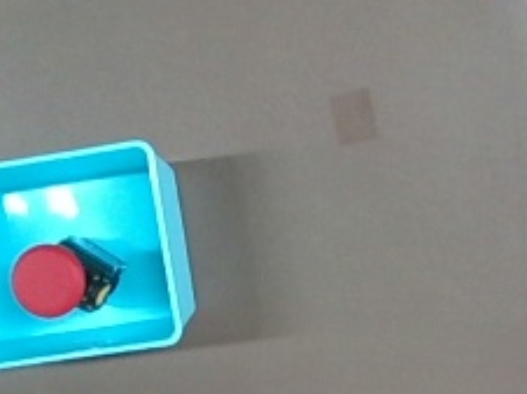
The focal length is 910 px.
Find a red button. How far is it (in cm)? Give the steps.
Pixel: (47, 271)
Edges: (12, 280), (85, 280)
Size in the image = 85 − 12 = 73 px
Physical size ≈ 3.7 cm
Depth = focal length × physical size ÷ size in the image = 910 × 3.7 ÷ 73 = 46.1 cm
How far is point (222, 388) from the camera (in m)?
0.548
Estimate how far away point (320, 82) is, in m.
0.529
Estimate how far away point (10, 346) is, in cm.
52.9
